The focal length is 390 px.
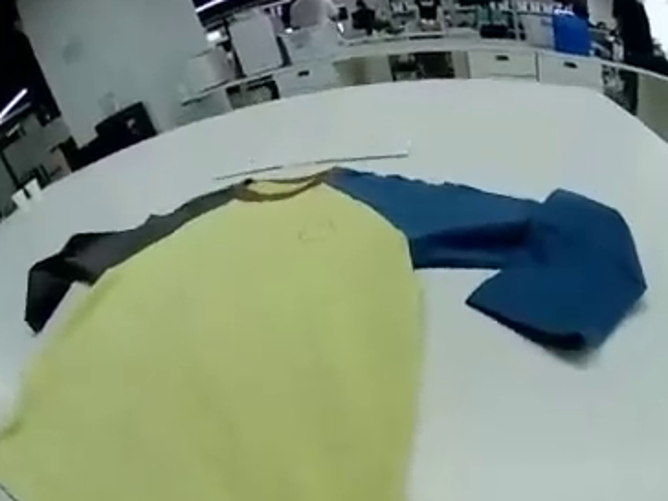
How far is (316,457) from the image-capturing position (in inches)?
6.62

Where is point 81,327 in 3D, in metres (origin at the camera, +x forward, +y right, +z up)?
(0.323, -0.252, -0.063)

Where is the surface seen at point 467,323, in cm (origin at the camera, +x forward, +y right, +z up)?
(22.6, 8.2, -4.2)

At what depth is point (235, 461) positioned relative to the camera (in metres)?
0.174

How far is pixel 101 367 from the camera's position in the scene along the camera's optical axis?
10.39 inches

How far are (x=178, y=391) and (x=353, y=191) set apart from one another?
264 millimetres

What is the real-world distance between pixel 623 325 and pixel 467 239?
132 millimetres

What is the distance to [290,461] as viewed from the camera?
0.555 ft

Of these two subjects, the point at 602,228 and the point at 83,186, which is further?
the point at 83,186

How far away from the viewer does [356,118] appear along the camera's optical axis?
0.698m

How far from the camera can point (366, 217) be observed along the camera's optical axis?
1.154 feet

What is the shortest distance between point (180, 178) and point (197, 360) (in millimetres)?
484

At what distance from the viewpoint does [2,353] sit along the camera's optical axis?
340mm

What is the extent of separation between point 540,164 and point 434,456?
0.382m

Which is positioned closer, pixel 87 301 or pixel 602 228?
pixel 602 228

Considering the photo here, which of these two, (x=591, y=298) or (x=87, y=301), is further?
(x=87, y=301)

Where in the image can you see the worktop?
[659, 432]

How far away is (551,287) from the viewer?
22.7 centimetres
